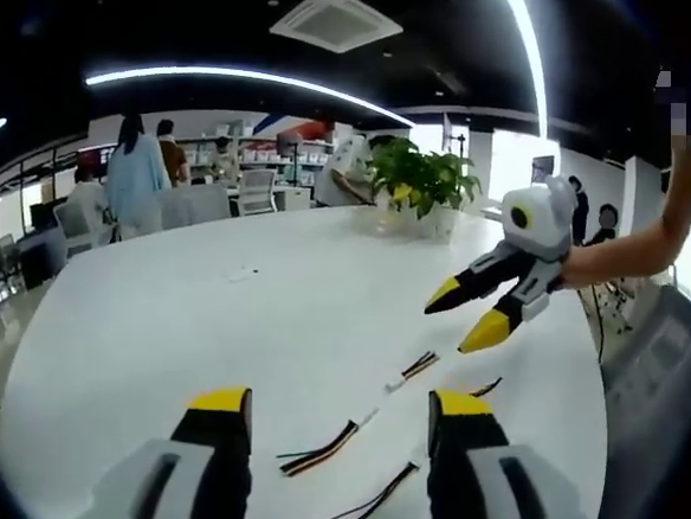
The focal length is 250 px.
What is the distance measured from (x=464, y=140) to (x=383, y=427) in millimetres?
2350

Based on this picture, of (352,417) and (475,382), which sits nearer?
(352,417)

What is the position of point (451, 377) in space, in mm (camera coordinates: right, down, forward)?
(109, 119, 218)

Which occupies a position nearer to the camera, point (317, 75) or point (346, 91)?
point (317, 75)

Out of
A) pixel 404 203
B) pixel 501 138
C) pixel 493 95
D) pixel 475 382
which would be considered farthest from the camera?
pixel 501 138

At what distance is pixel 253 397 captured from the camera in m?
0.182

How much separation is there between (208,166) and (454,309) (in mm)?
5164

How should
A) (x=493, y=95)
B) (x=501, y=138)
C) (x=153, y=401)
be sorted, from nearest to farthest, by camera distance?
(x=153, y=401), (x=493, y=95), (x=501, y=138)

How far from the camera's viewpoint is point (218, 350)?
23.3cm

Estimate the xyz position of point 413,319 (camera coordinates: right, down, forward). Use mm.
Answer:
(93, 81, 325)

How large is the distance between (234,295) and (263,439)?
0.249 m

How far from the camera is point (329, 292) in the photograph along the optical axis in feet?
1.276

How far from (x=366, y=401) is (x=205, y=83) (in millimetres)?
5100

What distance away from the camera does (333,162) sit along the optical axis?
1.710m

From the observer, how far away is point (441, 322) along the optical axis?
318 mm

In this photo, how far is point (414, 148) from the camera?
0.731 m

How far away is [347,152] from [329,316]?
60.69 inches

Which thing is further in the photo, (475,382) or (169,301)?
(169,301)

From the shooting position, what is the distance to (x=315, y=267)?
19.08 inches

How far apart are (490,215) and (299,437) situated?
338.5cm

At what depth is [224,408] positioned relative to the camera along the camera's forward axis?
0.249 ft

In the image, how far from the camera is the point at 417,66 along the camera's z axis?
3.132 metres

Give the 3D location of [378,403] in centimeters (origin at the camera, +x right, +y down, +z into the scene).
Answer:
(2.8, 12.4, 18.8)
